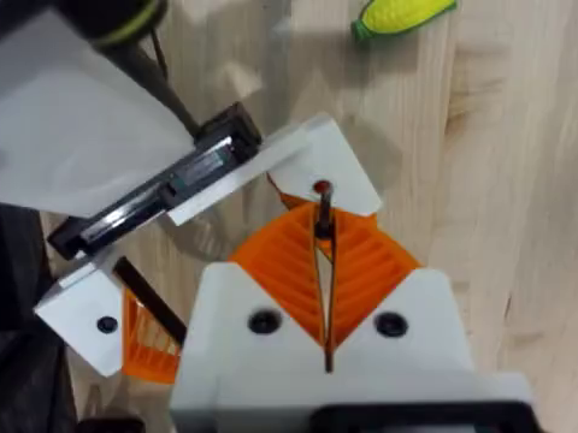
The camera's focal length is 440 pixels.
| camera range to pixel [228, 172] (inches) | 8 |
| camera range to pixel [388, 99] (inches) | 15 |
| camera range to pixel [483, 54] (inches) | 14 |
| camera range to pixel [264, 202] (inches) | 16 |
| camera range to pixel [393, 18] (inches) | 13 |
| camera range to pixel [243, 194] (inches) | 16 |
